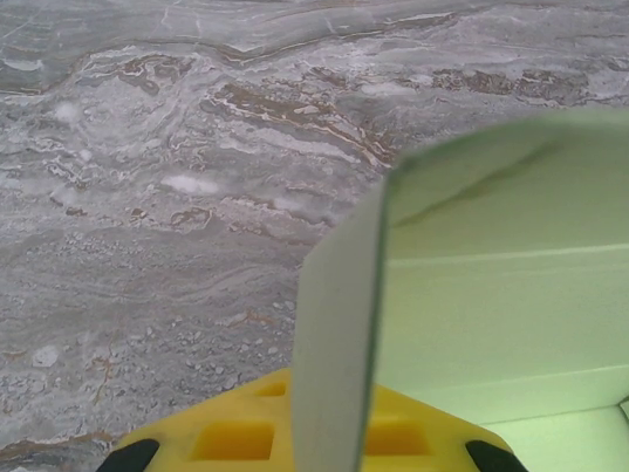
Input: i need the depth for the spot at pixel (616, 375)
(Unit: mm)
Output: Estimated at 168mm.
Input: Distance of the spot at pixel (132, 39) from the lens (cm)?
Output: Looks like 35.1cm.
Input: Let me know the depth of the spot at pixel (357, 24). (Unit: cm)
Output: Around 38.0cm.
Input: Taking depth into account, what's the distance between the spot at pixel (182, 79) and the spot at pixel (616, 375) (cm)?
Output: Best guess: 30.4cm.
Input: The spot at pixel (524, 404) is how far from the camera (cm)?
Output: Depth: 17.5cm.
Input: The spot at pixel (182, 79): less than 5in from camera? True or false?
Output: false
